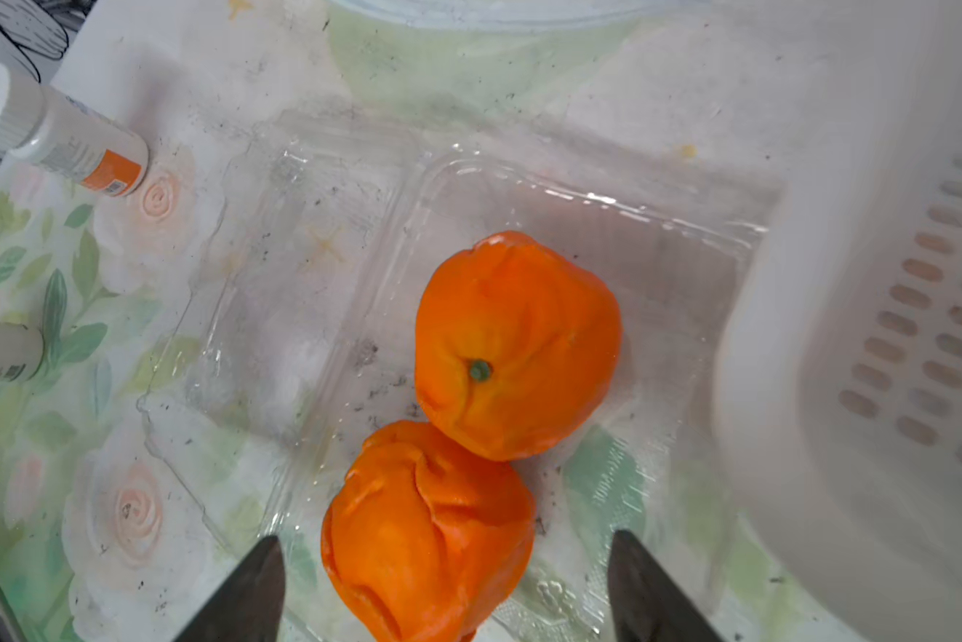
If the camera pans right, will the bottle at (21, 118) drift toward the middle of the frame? no
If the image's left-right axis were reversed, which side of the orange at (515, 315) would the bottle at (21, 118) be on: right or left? right
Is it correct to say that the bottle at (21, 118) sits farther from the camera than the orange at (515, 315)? yes
